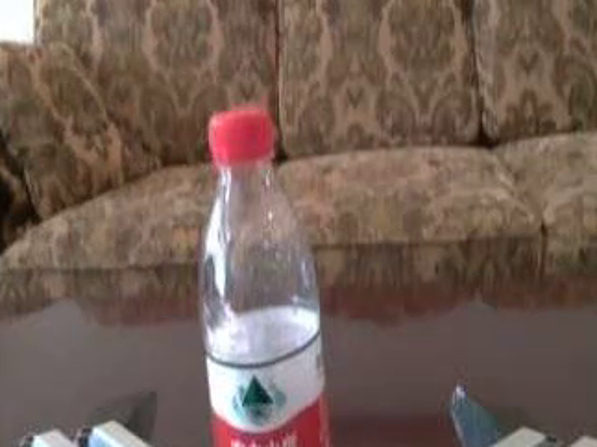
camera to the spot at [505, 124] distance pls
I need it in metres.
About 1.557 m
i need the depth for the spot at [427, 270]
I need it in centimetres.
About 106.3 cm
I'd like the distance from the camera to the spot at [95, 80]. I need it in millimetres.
About 1699 mm
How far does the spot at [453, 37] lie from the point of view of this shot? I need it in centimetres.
About 159.8 cm
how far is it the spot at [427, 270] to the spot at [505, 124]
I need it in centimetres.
About 63.0 cm
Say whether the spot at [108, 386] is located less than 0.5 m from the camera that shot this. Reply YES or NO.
NO
